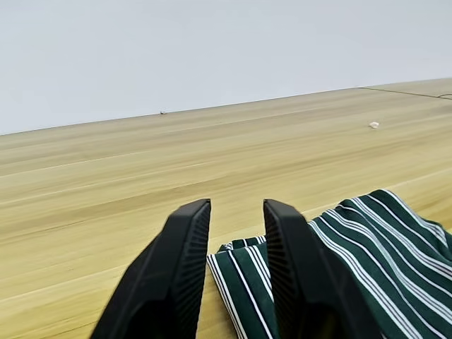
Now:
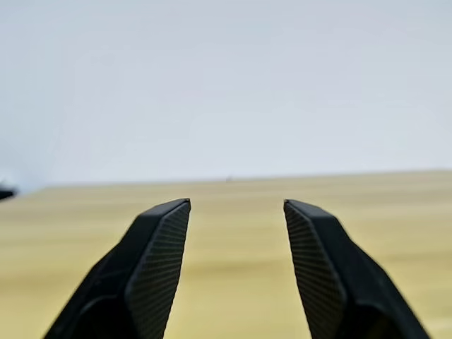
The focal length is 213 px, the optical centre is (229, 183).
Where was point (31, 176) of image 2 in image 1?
out of view
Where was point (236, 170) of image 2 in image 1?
[172, 100]
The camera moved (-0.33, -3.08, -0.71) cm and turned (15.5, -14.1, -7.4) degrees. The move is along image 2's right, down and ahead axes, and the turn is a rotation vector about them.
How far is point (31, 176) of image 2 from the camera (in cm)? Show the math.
Match in image 1: out of view, so can't triangulate
Depth: about 71.6 cm
